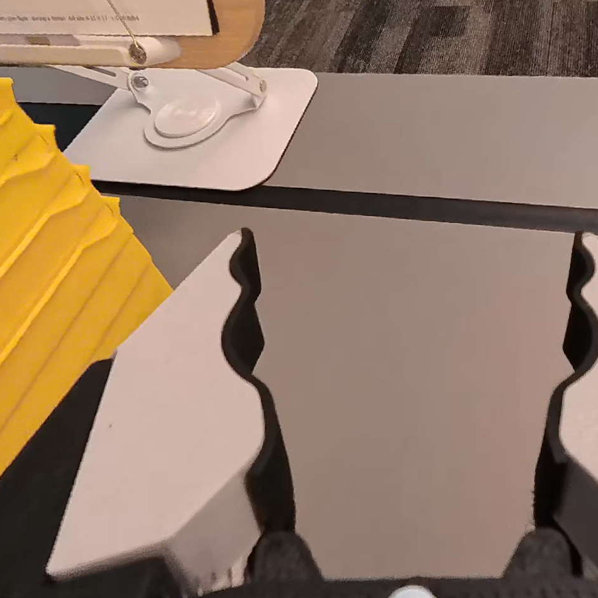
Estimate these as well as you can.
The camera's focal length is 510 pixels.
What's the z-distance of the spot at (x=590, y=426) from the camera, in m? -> Looks like 0.068 m.
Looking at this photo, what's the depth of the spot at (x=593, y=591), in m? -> It's about 0.048 m away.
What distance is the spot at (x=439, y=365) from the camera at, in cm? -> Roughly 30.7 cm from the viewpoint.
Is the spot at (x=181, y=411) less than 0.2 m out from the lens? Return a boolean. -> true
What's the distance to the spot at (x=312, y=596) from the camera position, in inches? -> 2.2 in or so.
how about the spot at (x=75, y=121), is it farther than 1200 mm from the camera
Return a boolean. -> false
